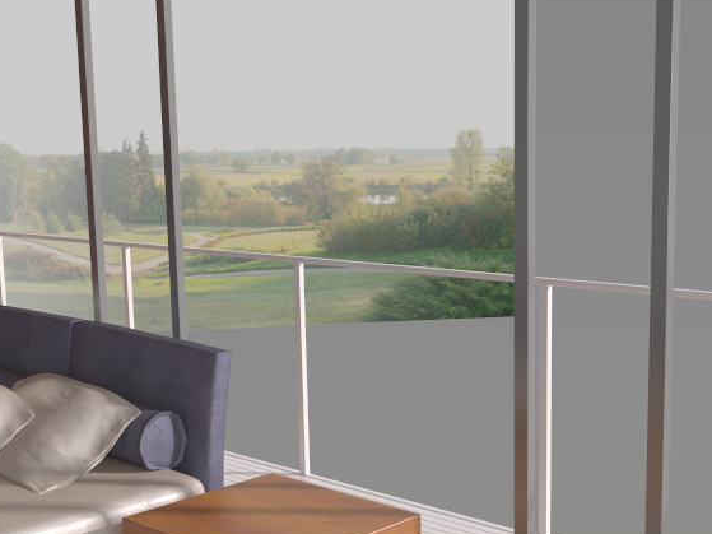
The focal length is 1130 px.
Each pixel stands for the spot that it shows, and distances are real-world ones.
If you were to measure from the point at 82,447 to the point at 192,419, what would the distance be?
356 mm

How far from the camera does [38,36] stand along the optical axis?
22.9m

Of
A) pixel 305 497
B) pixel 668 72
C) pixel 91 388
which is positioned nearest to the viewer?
pixel 668 72

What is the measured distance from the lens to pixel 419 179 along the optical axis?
24031mm

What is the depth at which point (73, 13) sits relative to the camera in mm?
22924

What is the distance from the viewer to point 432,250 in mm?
24223

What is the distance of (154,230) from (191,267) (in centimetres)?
107

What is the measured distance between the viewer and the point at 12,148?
909 inches

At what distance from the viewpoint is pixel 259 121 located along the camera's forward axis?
23.5 meters

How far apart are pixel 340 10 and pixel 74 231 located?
23.2 ft

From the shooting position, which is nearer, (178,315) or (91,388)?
(91,388)

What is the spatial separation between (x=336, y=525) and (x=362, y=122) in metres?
21.0

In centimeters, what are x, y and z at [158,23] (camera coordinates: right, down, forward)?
(-75, -92, 438)

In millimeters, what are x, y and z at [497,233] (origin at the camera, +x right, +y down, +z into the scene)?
(3051, -710, 24330)

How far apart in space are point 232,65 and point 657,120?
21013 millimetres

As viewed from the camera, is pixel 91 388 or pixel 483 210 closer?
pixel 91 388

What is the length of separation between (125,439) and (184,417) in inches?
8.0

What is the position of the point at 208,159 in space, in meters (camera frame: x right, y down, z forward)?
(-3.03, -2.19, 23.52)

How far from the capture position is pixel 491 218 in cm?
2427

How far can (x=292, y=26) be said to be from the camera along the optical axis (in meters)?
23.4

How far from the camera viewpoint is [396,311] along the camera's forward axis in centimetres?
2429

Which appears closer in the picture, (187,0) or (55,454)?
(55,454)

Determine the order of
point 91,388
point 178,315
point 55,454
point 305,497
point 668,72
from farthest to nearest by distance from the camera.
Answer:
point 178,315, point 91,388, point 55,454, point 305,497, point 668,72
